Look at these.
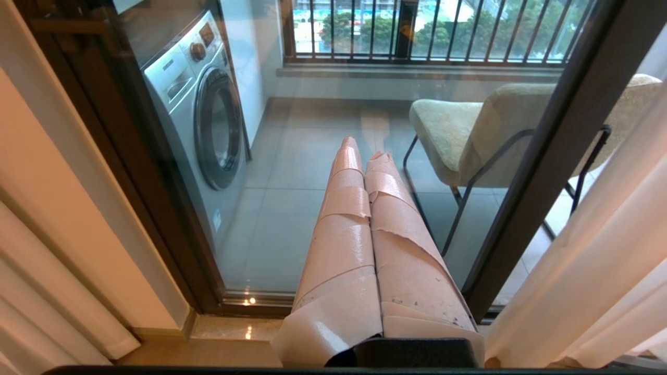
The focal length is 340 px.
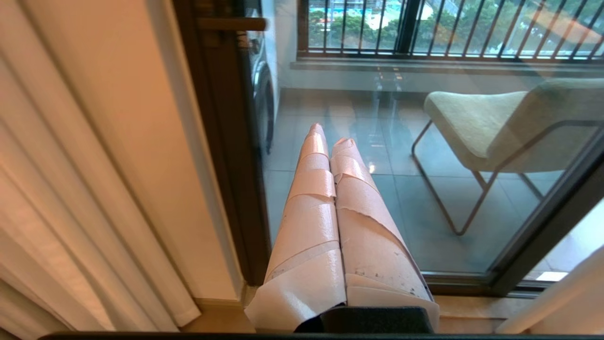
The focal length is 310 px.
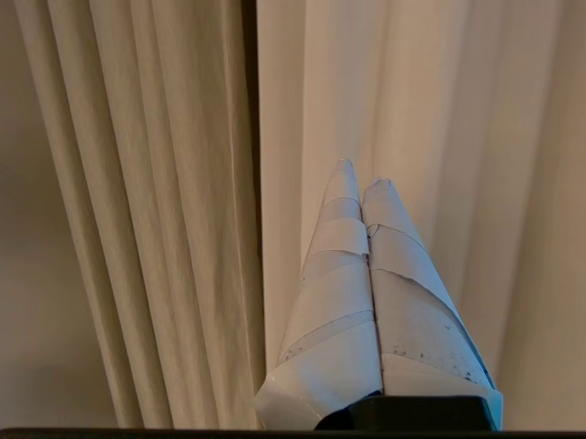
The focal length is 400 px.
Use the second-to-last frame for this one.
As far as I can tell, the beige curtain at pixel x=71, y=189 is 59.9 cm from the camera.
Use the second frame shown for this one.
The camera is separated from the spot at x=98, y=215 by 67.3 cm.
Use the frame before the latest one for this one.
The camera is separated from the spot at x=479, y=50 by 62.8 cm.
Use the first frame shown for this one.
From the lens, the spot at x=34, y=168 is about 66.3 cm away.
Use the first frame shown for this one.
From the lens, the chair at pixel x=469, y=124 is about 75.1 cm away.
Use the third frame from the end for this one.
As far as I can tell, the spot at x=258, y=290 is 124.5 cm from the camera.
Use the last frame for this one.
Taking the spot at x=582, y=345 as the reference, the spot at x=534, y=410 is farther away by 5.5 cm.
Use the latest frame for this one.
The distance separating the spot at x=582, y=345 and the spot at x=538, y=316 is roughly 4.2 cm.
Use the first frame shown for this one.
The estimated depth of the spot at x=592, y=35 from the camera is 55.1 cm.
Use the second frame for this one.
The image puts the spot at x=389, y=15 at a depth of 58.0 cm.
